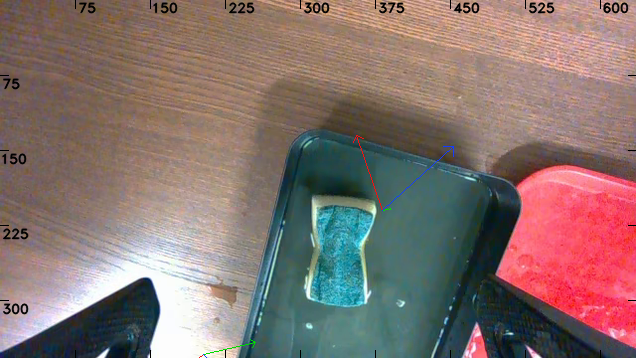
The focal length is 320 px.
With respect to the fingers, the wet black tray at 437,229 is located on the right.
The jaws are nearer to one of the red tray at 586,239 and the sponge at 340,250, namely the sponge.
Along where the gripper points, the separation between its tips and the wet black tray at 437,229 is 7 in.
